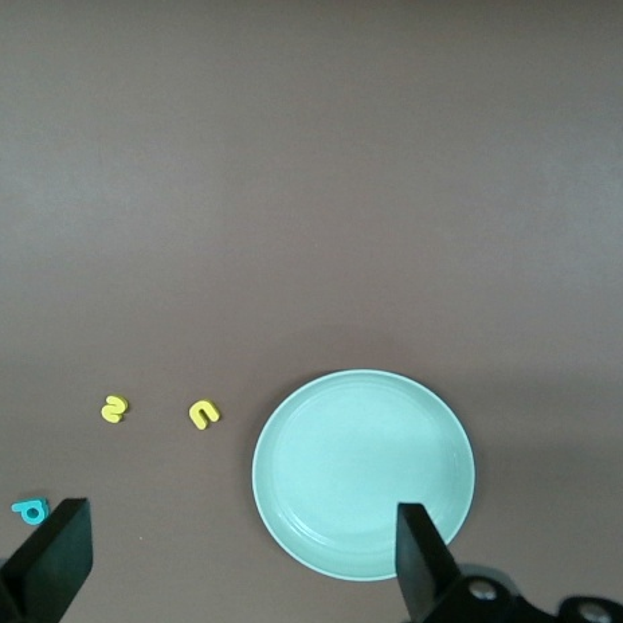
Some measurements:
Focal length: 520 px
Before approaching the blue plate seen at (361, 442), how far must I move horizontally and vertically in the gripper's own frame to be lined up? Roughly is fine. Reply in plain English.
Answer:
Move the gripper 87 millimetres right and 85 millimetres down.
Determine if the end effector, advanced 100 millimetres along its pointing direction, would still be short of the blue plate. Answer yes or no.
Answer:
yes
